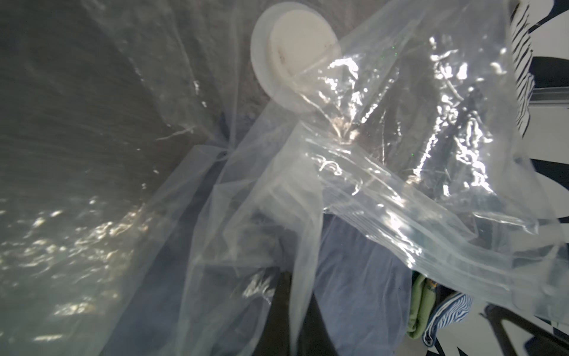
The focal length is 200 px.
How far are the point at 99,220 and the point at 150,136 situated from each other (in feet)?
0.157

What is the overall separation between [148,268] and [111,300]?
2.5 centimetres

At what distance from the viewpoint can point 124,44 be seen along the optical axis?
93 millimetres

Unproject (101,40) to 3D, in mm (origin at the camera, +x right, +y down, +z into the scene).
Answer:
(-82, -56, 89)

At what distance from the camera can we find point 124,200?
4.19 inches

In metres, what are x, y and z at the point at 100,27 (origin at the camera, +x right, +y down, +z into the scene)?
(-0.082, -0.061, 0.088)

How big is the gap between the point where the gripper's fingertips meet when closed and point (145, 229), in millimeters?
85

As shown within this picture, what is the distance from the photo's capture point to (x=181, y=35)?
0.103m

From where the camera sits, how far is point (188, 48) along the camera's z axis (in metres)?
0.106

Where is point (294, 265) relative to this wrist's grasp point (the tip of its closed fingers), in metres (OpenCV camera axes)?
(0.005, -0.008, 0.003)

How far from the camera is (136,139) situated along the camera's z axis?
0.339 ft

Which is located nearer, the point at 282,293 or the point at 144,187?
the point at 282,293

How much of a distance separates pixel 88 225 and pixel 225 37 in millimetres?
119

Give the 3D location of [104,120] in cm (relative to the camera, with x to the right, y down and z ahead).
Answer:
(-8.7, -2.4, 9.5)

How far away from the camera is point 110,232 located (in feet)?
0.349

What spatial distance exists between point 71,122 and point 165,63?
48 mm

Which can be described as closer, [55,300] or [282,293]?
[282,293]

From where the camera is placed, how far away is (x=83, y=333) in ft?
0.354

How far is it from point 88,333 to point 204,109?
0.132 m

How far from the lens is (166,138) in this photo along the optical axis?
0.362 ft

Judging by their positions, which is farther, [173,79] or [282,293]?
[173,79]

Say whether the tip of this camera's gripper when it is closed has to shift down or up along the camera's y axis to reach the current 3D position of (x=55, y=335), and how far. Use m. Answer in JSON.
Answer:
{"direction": "down", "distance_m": 0.028}

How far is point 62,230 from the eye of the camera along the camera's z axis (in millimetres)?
96

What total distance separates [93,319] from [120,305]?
0.015 metres
